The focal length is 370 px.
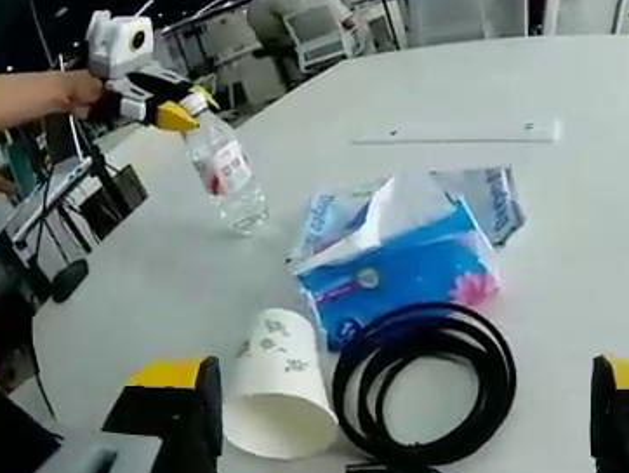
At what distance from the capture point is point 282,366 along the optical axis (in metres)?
0.203

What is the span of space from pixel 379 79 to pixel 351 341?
730mm

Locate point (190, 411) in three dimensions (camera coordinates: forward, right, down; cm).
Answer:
(8.1, -3.3, 4.3)

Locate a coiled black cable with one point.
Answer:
(423, 392)

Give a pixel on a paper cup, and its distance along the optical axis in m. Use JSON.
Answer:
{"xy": [277, 383], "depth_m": 0.188}

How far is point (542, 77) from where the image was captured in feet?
1.664

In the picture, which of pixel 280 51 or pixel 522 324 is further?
pixel 280 51

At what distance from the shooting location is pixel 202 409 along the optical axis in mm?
84

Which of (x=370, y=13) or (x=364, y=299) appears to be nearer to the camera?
(x=364, y=299)

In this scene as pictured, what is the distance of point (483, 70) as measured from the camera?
0.627 metres

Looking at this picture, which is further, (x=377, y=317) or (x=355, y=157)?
(x=355, y=157)

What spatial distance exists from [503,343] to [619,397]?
0.462 feet

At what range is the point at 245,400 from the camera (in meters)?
0.185

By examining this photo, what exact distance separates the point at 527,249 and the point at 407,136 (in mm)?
291

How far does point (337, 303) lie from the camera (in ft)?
0.889

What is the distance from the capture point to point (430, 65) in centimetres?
77.0

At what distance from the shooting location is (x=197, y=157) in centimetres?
40.2

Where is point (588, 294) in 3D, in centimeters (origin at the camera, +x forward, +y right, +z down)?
(20.7, 18.9, 4.7)

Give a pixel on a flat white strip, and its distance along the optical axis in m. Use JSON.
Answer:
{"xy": [457, 133], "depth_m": 0.459}

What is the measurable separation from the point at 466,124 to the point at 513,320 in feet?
1.098

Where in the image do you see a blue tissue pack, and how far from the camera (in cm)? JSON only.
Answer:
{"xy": [398, 258], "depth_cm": 25.4}
